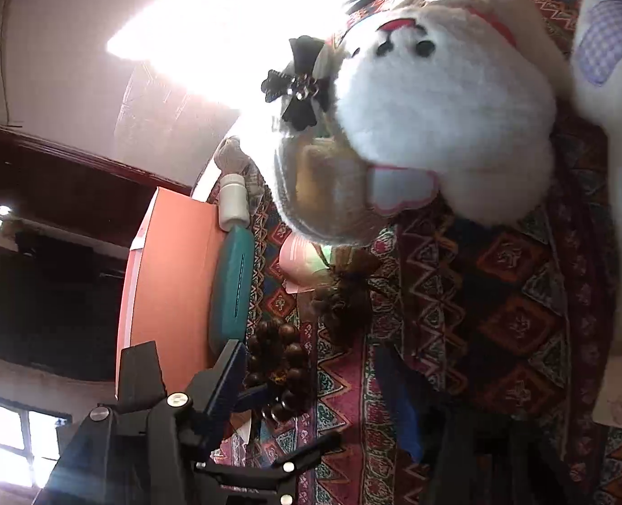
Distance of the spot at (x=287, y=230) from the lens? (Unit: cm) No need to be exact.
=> I'd estimate 28 centimetres.
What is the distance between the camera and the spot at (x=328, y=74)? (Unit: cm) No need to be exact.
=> It's 13 centimetres away.
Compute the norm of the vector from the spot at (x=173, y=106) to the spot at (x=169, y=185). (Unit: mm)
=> Around 397 millimetres, point to point.
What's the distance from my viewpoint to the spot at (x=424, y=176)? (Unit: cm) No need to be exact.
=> Somewhere near 12 centimetres.
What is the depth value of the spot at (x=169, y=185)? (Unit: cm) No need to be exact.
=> It's roughly 94 centimetres from the lens.
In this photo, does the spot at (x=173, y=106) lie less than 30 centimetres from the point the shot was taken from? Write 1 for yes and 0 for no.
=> 0
